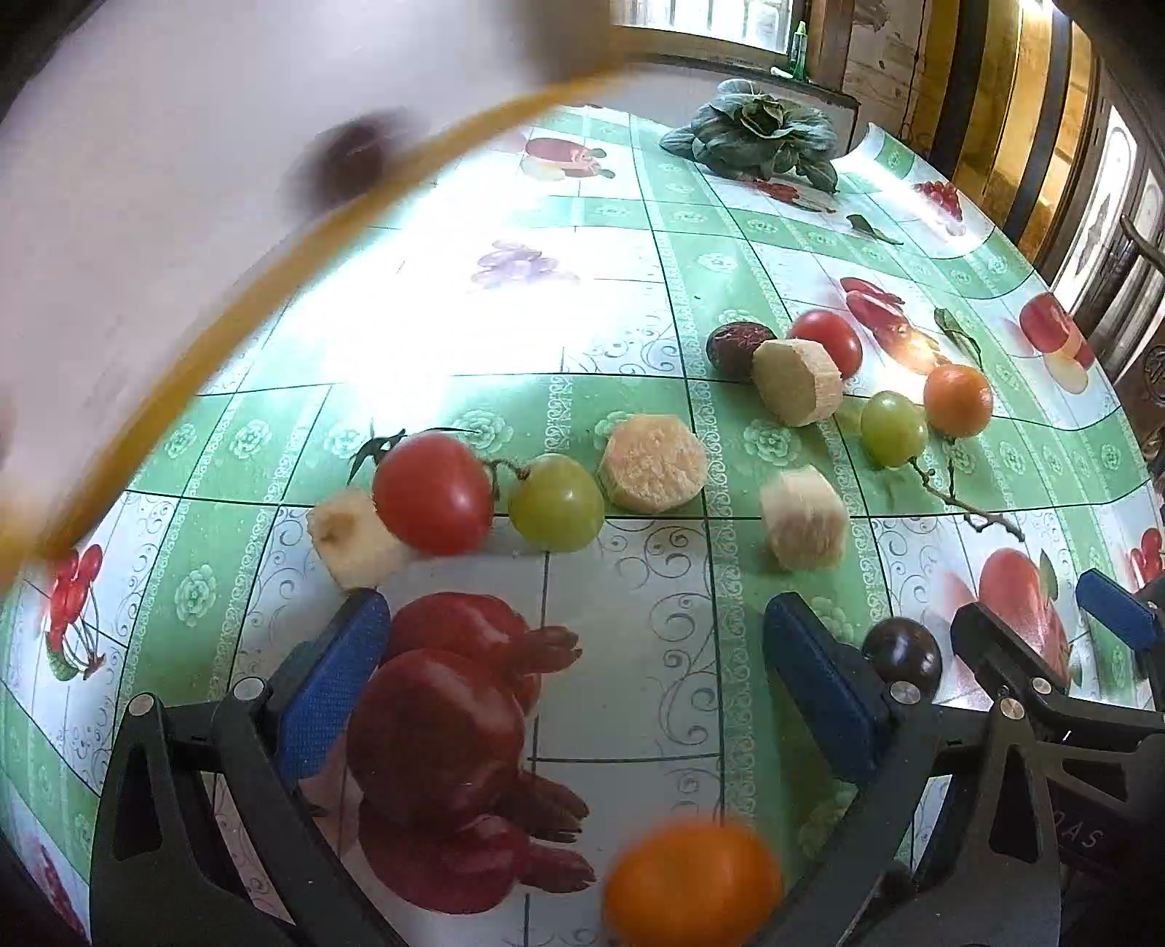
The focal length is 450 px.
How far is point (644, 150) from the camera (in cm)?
34.5
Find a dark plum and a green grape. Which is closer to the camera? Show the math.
Dark plum: at (901, 649), depth ≈ 8.6 cm
Green grape: at (555, 502), depth ≈ 11.2 cm
Compare the depths: 8.6 < 11.2
Closer: dark plum
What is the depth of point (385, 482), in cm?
11.0
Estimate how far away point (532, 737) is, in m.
0.095
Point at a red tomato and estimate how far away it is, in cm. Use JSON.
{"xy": [433, 494], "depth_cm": 10.9}
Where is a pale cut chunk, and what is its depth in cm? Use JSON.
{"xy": [349, 536], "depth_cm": 9.9}
